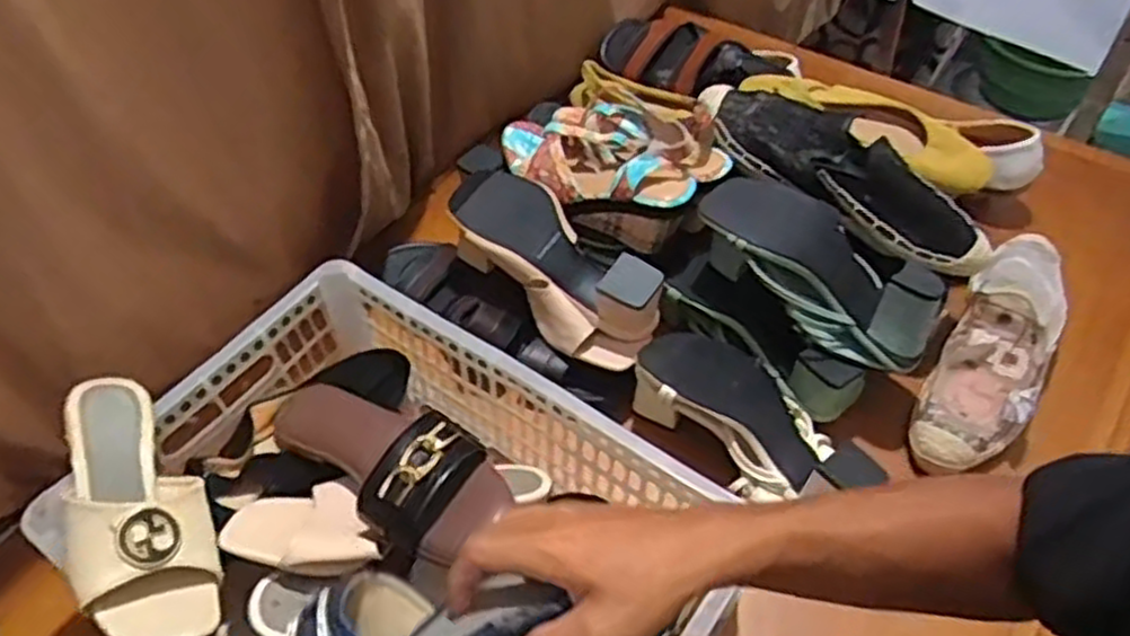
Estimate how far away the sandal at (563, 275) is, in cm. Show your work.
Opposite edges: (451, 196), (650, 341)
Actual size parallel to the image plane ≈ 23.4 cm
Apparent size = √((650 − 451)² + (341 − 196)²) = 246 px
Focal length ≈ 810 px
Depth = focal length × actual size ÷ apparent size = 810 × 23.4 ÷ 246 = 77.0 cm
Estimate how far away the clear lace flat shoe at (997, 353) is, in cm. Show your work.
Opposite edges: (1045, 236), (938, 473)
Actual size parallel to the image plane ≈ 24.0 cm
Apparent size = √((1045 − 938)² + (473 − 236)²) = 260 px
Depth = focal length × actual size ÷ apparent size = 810 × 24.0 ÷ 260 = 74.8 cm
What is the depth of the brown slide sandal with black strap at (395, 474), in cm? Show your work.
Opposite edges: (298, 388), (466, 540)
Actual size parallel to the image plane ≈ 17.6 cm
Apparent size = √((466 − 298)² + (540 − 388)²) = 227 px
Depth = focal length × actual size ÷ apparent size = 810 × 17.6 ÷ 227 = 62.8 cm
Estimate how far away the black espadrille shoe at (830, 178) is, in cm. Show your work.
Opposite edges: (706, 89), (989, 260)
Actual size parallel to the image plane ≈ 31.7 cm
Apparent size = √((989 − 706)² + (260 − 89)²) = 331 px
Depth = focal length × actual size ÷ apparent size = 810 × 31.7 ÷ 331 = 77.6 cm
